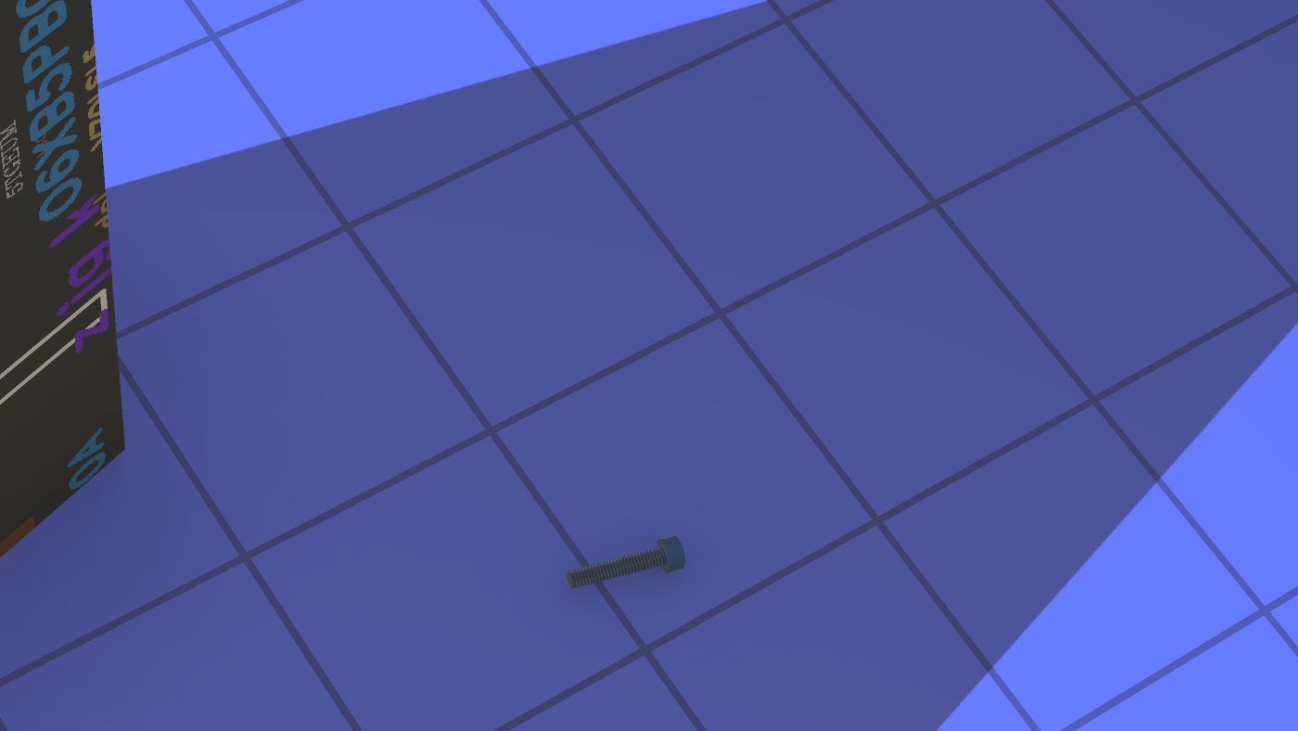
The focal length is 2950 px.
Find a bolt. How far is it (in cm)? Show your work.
Pixel: (630, 564)
Edges: (568, 579), (683, 551)
Size in pixels = √((683 − 568)² + (579 − 551)²) = 118 px
Real size ≈ 1.9 cm
Distance = focal length × real size ÷ size in pixels = 2950 × 1.9 ÷ 118 = 47.5 cm
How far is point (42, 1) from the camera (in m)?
0.358
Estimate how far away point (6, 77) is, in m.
0.363
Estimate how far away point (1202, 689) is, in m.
0.465
